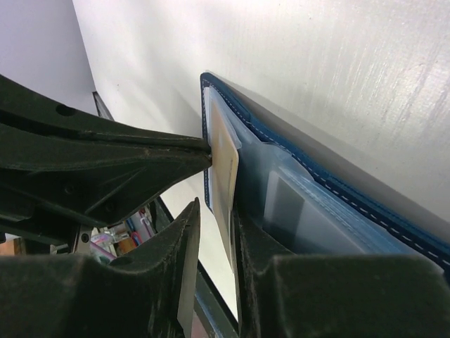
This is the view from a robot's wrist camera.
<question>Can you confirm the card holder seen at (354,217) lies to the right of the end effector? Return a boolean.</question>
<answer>True</answer>
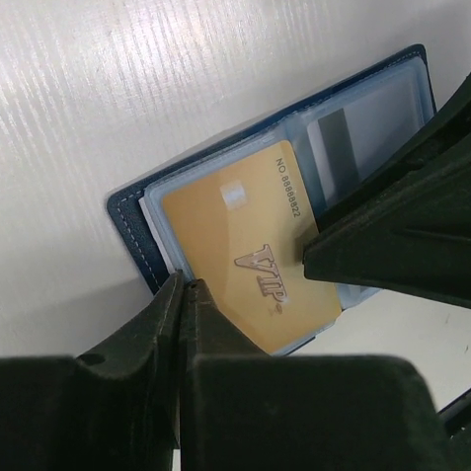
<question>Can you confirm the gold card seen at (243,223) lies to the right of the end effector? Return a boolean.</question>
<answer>True</answer>
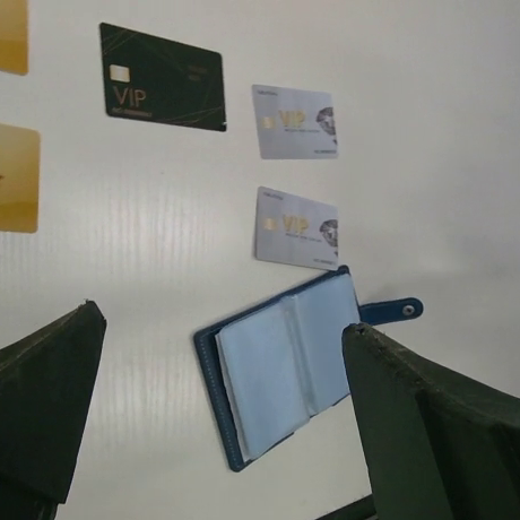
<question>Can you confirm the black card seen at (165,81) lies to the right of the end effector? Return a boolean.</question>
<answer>False</answer>
